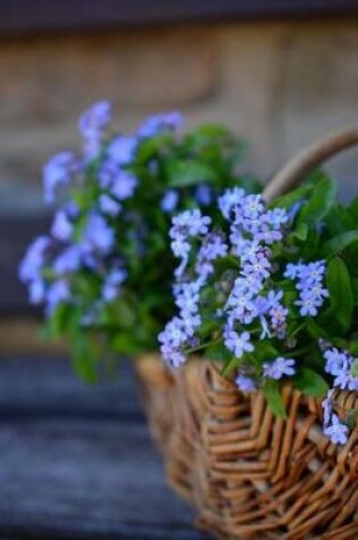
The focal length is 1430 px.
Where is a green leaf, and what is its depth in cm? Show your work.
Location: (338, 299)
Edges: (338, 334), (339, 258)
Apparent size = √((339 − 338)² + (334 − 258)²) = 76 px
Actual size ≈ 2.2 cm
Distance from the camera = focal length × actual size ÷ apparent size = 1430 × 2.2 ÷ 76 = 41.4 cm
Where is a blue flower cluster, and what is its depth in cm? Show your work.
Location: (85, 222)
Edges: (49, 315), (110, 106)
Apparent size = √((110 − 49)² + (315 − 106)²) = 218 px
Actual size ≈ 7.8 cm
Distance from the camera = focal length × actual size ÷ apparent size = 1430 × 7.8 ÷ 218 = 51.2 cm
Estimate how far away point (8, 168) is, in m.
0.658
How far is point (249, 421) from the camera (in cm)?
42.2
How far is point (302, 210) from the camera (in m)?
0.424
